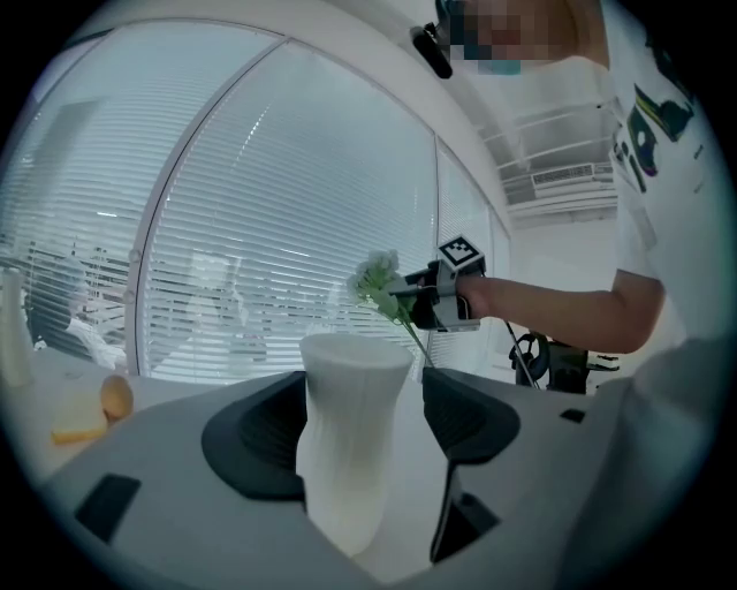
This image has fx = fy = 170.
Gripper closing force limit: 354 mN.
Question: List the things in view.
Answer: White vase, white flowers, gripper, person, blinds, brown egg-shaped object

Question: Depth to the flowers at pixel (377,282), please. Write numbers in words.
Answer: thirty-two centimetres

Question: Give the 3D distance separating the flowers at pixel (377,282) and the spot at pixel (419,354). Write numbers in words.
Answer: sixty-four centimetres

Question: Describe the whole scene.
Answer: A black-jawed gripper is closed around a white vase in a bright room with large windows and blinds. On the right, a person in a white patterned shirt holds a device with a square marker on it, which grips white flowers with green stems. An egg-shaped brown object and a yellowish item sit on the white surface at the left.

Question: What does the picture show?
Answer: A gripper holds a white vase while a person holds white flowers in another gripper device beside it.

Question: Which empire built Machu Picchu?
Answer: The Inca Empire built Machu Picchu.

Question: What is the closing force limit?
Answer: The closing force limit is 354 mN.

